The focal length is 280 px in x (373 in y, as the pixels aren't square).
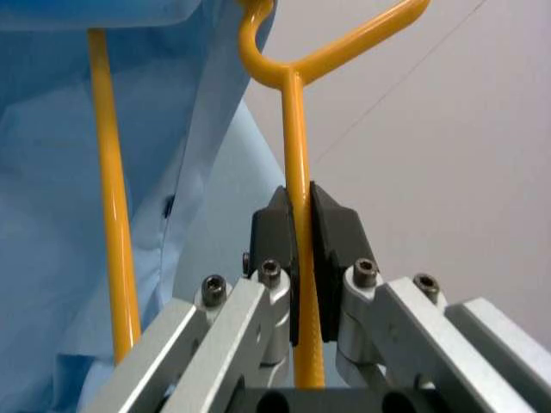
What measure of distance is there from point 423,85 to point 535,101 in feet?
0.624

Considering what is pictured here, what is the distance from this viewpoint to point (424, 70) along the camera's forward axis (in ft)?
1.885

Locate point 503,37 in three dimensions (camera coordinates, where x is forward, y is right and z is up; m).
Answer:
(0.542, 0.451, 0.252)

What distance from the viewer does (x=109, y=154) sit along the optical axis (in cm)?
14.5

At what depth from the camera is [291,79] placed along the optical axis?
150 millimetres

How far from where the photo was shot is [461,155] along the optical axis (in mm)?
536

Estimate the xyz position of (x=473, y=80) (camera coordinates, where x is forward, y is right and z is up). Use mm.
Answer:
(546, 397, 190)

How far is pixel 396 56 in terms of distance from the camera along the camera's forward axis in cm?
59.3

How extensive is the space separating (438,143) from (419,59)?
0.141 metres

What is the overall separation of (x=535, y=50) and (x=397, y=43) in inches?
9.64

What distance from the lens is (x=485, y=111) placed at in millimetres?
533

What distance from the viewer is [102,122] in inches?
5.90

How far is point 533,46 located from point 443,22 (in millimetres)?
159

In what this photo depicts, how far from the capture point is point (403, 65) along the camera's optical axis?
588 millimetres

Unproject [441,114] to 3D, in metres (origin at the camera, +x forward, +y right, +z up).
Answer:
(0.555, 0.337, 0.142)

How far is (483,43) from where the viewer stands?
550 mm

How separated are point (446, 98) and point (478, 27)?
0.127 metres
